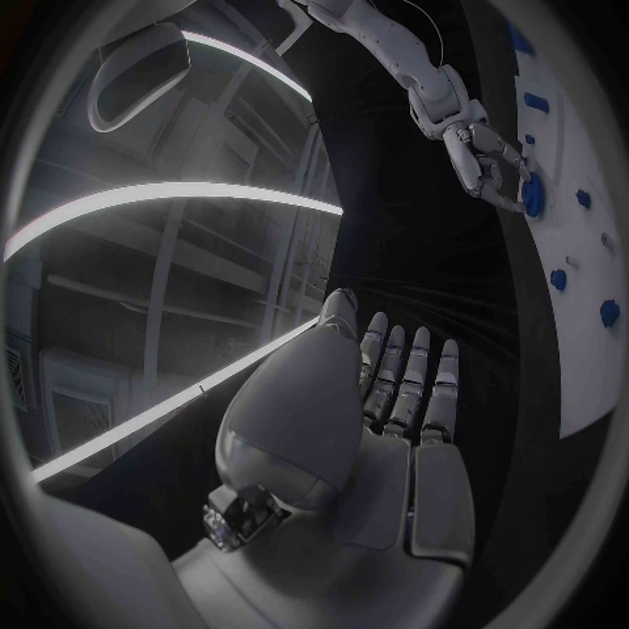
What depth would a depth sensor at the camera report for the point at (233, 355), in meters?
That's 2.33 m.
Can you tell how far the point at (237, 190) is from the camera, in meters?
The camera is 1.35 m from the point at (237, 190).
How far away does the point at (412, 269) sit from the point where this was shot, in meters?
Close to 1.16 m.
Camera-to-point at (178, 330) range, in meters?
The point at (178, 330) sits about 1.84 m away.
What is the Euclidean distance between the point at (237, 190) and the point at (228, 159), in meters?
It's about 0.88 m.
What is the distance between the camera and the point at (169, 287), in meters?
About 1.61 m from the camera.
